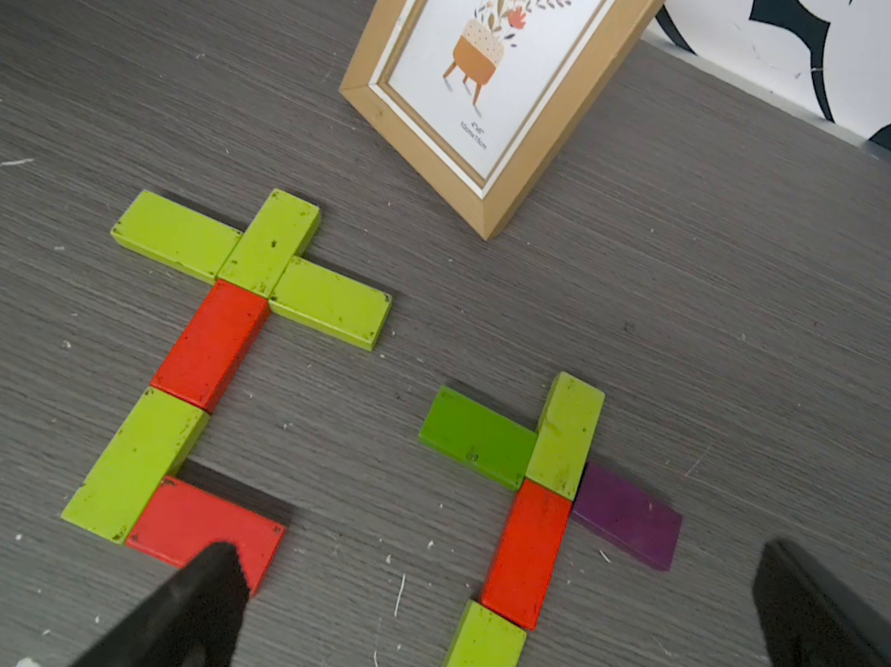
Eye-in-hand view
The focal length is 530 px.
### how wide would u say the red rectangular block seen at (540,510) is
2.9 centimetres.

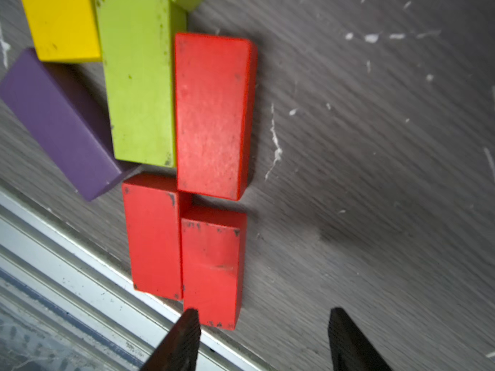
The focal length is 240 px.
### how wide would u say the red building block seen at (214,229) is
3.1 centimetres.

